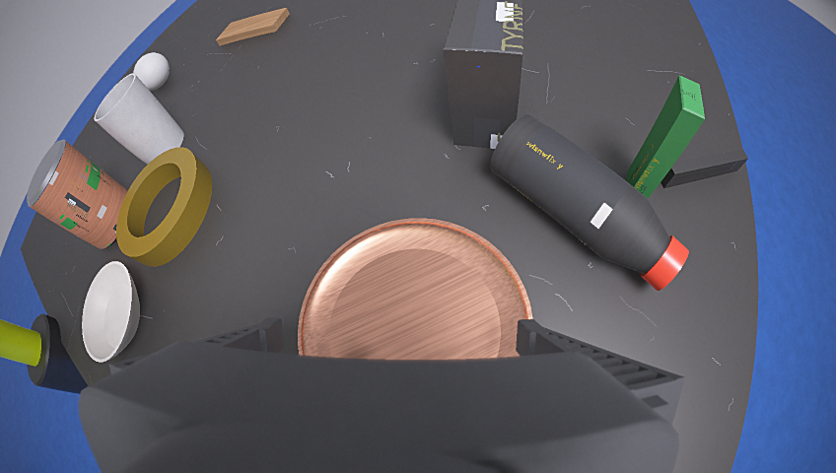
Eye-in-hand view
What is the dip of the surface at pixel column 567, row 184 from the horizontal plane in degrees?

Approx. 37°

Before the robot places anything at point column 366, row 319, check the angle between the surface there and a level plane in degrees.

Approx. 0°

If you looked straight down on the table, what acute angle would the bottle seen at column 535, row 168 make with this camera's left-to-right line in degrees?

Approx. 47°

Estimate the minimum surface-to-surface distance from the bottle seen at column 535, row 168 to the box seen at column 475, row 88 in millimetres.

Approx. 6 mm

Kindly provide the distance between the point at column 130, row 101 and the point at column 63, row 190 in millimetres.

Approx. 105 mm

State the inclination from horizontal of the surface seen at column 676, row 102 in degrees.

Approx. 89°

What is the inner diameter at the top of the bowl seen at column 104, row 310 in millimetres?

Approx. 86 mm

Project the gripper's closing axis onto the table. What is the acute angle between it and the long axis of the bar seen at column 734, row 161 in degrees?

Approx. 10°

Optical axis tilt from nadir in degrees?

Approx. 26°

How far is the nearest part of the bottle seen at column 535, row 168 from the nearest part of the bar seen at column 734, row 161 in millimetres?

Approx. 46 mm

